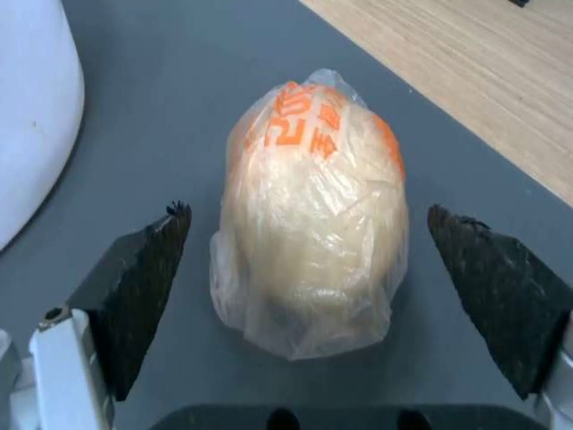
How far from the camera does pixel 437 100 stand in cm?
18.9

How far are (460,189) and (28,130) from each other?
0.723 ft

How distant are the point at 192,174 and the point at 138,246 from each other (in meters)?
0.072

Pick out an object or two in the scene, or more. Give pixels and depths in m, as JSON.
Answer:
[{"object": "lumpy ball", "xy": [313, 221], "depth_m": 0.090}]

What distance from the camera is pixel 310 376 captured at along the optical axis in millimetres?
120

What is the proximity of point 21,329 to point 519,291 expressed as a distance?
18.2 cm

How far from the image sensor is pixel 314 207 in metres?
0.089

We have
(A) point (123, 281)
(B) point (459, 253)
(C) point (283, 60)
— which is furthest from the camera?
(C) point (283, 60)

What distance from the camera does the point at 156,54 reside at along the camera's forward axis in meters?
0.193

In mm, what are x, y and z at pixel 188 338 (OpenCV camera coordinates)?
(-42, 40, 123)

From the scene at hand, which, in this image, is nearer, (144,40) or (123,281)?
(123,281)

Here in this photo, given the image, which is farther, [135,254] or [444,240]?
[444,240]

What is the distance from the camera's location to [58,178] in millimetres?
151

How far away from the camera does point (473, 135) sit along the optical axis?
0.582 feet

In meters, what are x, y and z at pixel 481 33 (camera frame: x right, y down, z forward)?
(0.149, -0.104, 0.221)

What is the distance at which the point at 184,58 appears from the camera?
0.630 ft

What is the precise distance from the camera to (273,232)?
92 mm

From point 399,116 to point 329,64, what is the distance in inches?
2.13
